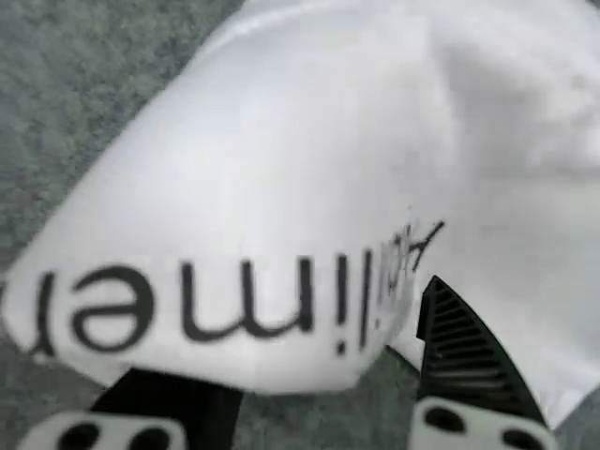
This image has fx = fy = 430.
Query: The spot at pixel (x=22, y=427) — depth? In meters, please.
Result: Roughly 0.135m.
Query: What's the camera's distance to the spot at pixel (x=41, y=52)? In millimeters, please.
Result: Roughly 105mm.
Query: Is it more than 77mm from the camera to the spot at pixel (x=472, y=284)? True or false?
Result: True.
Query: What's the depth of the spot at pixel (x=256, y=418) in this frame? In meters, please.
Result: Roughly 0.144m.
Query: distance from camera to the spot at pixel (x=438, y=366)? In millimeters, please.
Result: Roughly 96mm.
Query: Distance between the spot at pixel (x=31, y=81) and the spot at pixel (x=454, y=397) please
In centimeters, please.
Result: Roughly 12.2cm.
